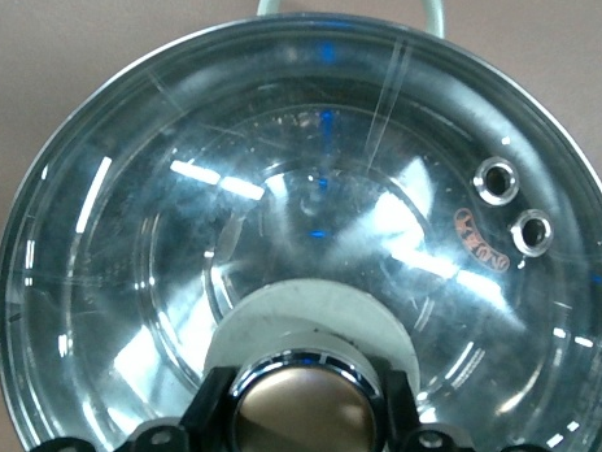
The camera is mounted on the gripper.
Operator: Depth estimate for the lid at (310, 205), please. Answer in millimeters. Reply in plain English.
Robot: From where the picture was taken, the lid at (310, 205) is about 210mm away.
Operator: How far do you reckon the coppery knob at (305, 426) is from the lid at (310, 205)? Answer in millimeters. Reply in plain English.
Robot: As the crow flies, the coppery knob at (305, 426) to the lid at (310, 205) is 99mm.
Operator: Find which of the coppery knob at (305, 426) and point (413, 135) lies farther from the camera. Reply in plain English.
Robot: Ranking the coppery knob at (305, 426) and point (413, 135) by depth, the farther comes out as point (413, 135).
